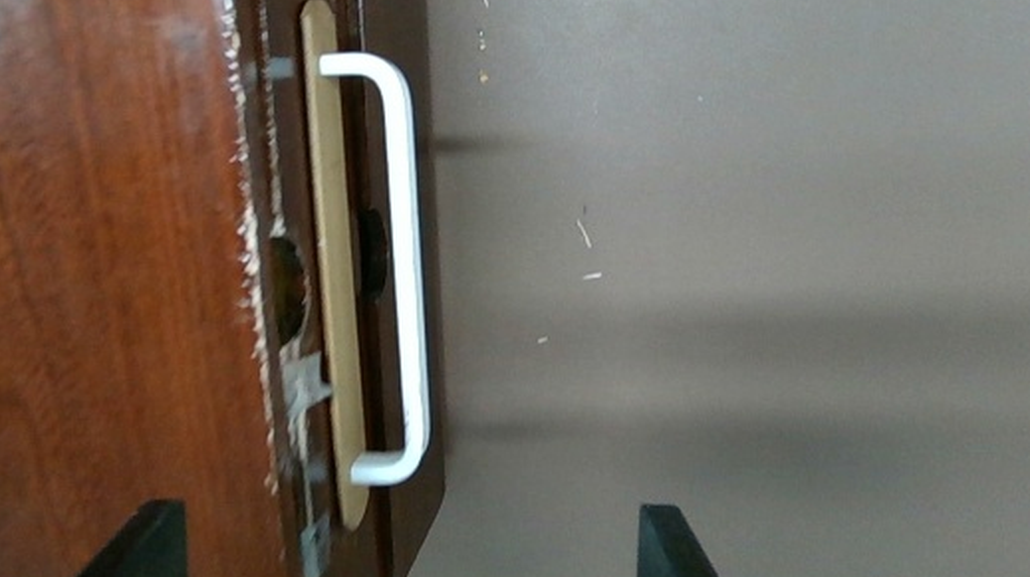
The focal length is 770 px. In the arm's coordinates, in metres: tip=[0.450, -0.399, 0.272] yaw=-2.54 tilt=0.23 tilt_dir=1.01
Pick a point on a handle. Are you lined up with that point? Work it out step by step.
Handle: at (380, 468)
Spot straight below the gripper: (548, 251)
Error right in the image ≈ -0.048 m
Error up in the image ≈ -0.052 m
Image right, in the arm's axes = (cos(yaw), sin(yaw)) = (cos(-2.54), sin(-2.54)) = (-0.824, -0.566)
Image up, in the arm's axes = (-sin(yaw), cos(yaw)) = (0.566, -0.824)
Move = error right × image right + error up × image up = -0.048 × (-0.824, -0.566) + (-0.052) × (0.566, -0.824) = (0.010, 0.070) m
Target = tip + move = (0.450, -0.399) + (0.010, 0.070) = (0.460, -0.329) m
Length of the move = √(0.010² + 0.070²) = 0.071 m
Lined up (within 0.02 m)? 0.071 ≥ 0.02, so no
